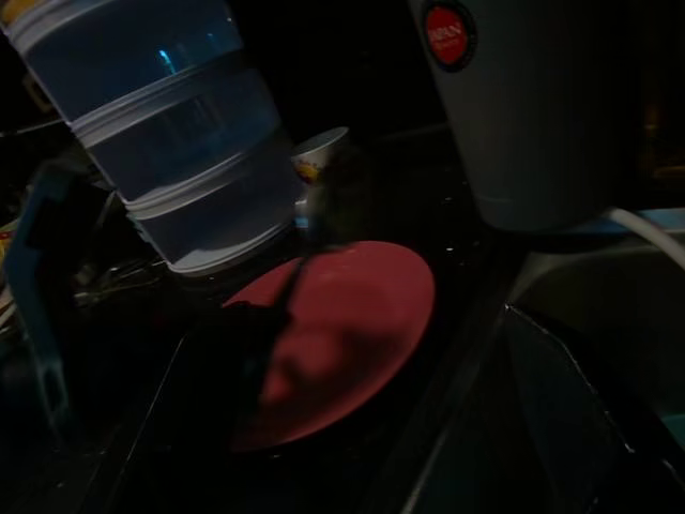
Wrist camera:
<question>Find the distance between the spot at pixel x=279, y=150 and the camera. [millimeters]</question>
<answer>It's 555mm away.</answer>
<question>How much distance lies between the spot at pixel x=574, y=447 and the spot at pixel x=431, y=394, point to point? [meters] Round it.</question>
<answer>It comes to 0.20m.</answer>
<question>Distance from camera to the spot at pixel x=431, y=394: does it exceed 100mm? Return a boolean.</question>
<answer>True</answer>
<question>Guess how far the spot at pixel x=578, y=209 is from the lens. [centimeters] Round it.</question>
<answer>33cm, roughly.</answer>
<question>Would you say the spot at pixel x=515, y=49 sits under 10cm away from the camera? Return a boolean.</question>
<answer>False</answer>
